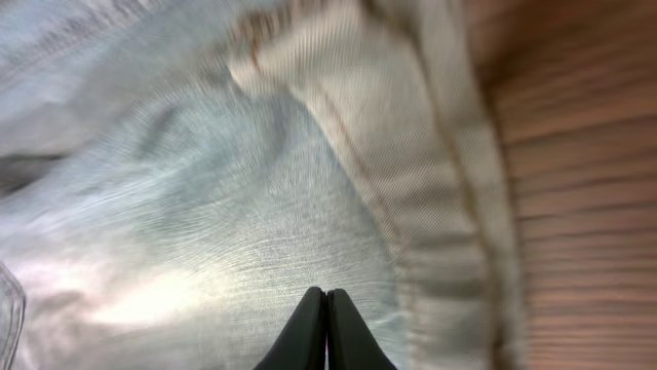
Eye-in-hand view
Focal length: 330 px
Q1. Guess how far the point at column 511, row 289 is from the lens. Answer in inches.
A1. Close to 5.0 inches.

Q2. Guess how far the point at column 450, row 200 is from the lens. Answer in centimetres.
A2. Roughly 11.9 centimetres.

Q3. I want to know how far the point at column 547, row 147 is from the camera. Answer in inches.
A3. The point at column 547, row 147 sits about 3.9 inches away.

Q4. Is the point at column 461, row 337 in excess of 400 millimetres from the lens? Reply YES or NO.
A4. NO

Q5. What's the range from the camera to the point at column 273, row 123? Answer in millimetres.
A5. Maybe 128 millimetres.

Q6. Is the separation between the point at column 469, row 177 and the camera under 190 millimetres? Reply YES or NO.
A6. YES

